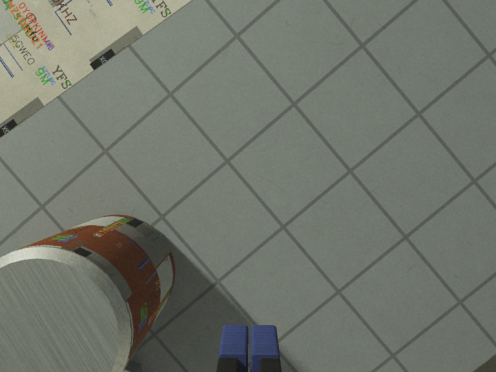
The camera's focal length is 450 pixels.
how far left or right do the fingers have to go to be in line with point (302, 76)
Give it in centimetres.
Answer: 3.2 cm to the right, approximately.
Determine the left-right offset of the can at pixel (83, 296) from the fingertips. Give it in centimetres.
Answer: It comes to 6.9 cm to the left.
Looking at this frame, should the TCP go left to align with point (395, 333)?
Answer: no
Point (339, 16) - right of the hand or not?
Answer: yes
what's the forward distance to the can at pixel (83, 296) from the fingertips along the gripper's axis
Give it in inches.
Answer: 1.8 in along the approach axis.
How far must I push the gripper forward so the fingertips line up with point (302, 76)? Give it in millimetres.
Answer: 159 mm along the approach axis.
